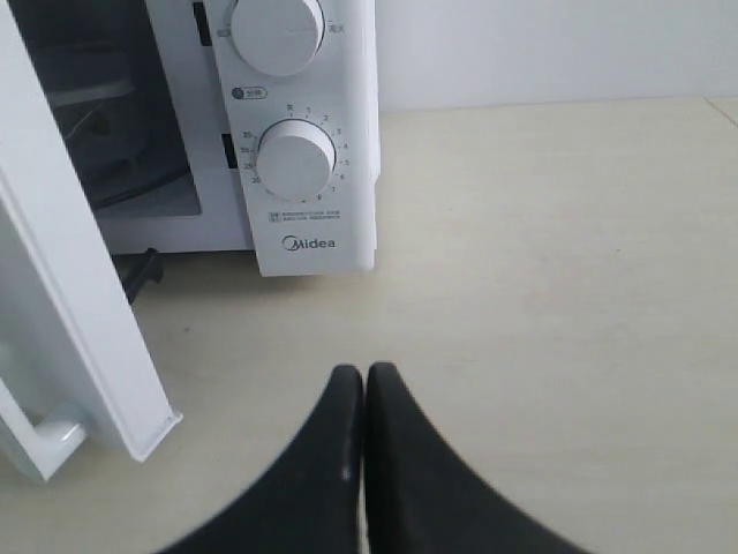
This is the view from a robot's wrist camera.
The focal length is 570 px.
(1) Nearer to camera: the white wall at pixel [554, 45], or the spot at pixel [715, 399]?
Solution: The spot at pixel [715, 399]
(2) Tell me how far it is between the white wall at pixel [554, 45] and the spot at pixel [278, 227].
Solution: 42.0 cm
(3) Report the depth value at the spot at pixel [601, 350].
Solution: 35.2 cm
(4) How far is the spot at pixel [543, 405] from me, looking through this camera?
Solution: 32.1 cm
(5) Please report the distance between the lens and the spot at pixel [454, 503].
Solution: 6.9 cm
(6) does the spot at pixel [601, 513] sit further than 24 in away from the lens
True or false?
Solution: False
